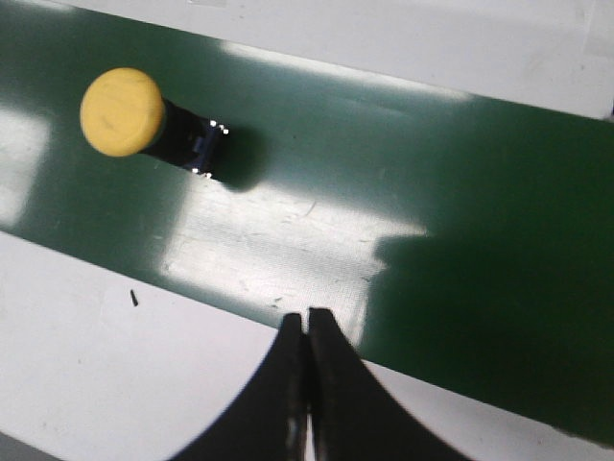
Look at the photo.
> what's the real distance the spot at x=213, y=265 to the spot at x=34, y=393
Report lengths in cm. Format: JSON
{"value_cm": 22.2}
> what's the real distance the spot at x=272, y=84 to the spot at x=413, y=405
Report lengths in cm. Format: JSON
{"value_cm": 21.9}
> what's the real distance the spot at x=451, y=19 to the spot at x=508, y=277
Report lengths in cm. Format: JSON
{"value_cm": 18.1}
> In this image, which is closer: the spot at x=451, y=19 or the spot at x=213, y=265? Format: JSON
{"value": "spot at x=213, y=265"}
